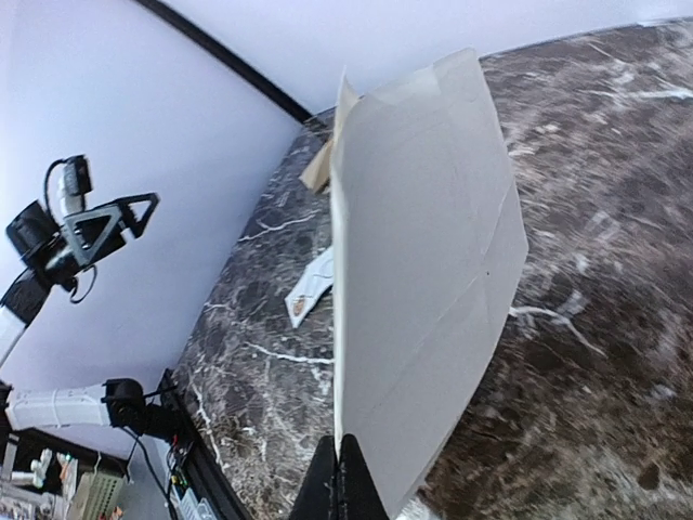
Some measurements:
Along the viewing direction, how far away is the spot at pixel 264,173? Estimated at 0.89 metres.
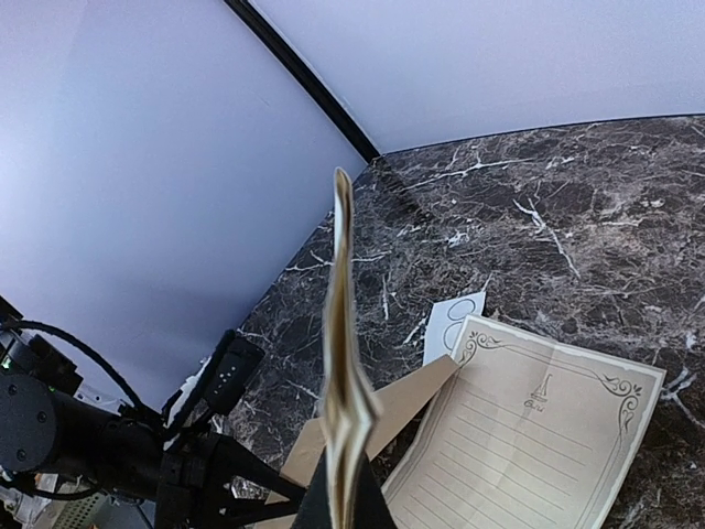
Along the viewing direction, how far away is the spot at pixel 443,274? Estimated at 0.46 metres.
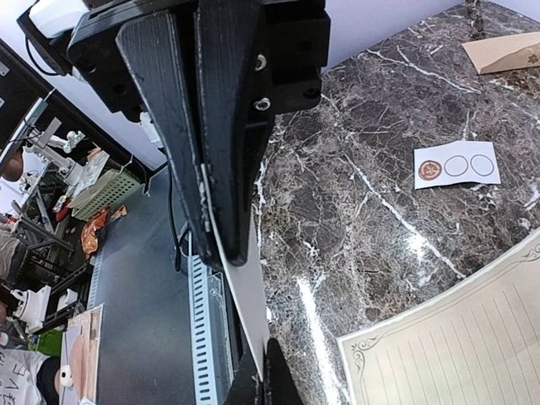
Along the viewing direction, how far away is the spot at pixel 240,385? Estimated at 0.07 metres.
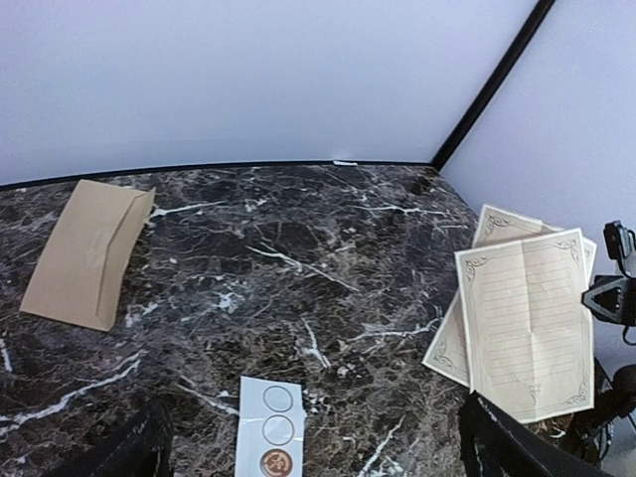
Along the viewing direction, how far away is the spot at pixel 85,273? Estimated at 0.33 metres.
